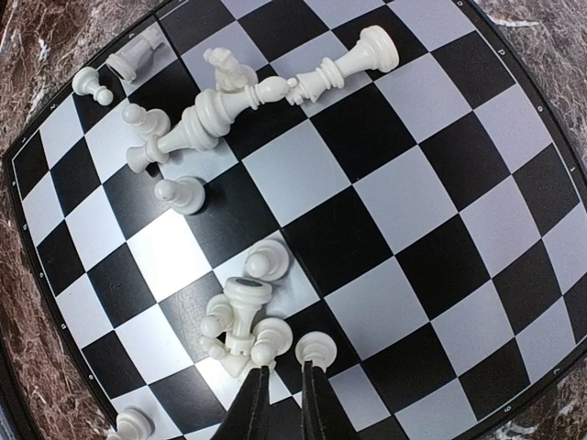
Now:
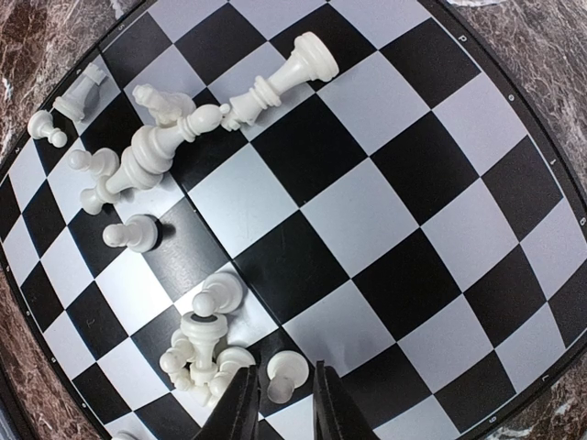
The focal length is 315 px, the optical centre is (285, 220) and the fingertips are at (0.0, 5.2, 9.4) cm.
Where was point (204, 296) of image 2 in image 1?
[259, 256]
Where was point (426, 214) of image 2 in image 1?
[465, 201]
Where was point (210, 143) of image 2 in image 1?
[269, 115]
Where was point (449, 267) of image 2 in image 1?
[482, 253]
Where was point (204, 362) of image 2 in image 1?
[242, 329]
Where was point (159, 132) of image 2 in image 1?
[224, 96]
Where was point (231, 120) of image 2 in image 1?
[296, 94]
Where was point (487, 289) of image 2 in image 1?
[512, 277]
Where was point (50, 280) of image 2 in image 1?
[74, 240]
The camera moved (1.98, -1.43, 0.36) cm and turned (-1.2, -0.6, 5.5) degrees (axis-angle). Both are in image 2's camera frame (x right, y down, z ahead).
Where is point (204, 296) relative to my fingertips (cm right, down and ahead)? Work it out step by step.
Match in image 1: (259, 256)
Lens distortion: small
With the camera's turn undone = (259, 256) rotated by (1.2, 0.6, -5.5) degrees = (266, 251)
Disparity in x = 266 - 204 = 62 px
Pixels from centre = 266 - 285 = -19 px
Depth = (focal length * move right - pixels from centre * move ahead) / disparity = (315 * 1.98 - (-19) * 0.36) / 62 = (623.7 - (-6.84)) / 62 = 630.54 / 62 = 10.2 cm
Right of the camera ≈ -2.7 cm
Down from the camera ≈ 2.6 cm
Offset = (right, down, depth) - fingertips = (-2.7, 2.6, 10.2) - (0.0, 5.2, 9.4) = (-2.7, -2.6, 0.8) cm
Between the fingers? no
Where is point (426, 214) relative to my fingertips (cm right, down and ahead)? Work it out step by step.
Match in image 1: (465, 201)
Lens distortion: too large to triangulate
Estimated depth ≈ 10.6 cm
Right of the camera ≈ 5.1 cm
Down from the camera ≈ -0.2 cm
Offset = (right, down, depth) - fingertips = (5.1, -0.2, 10.6) - (0.0, 5.2, 9.4) = (5.1, -5.4, 1.2) cm
Between the fingers? no
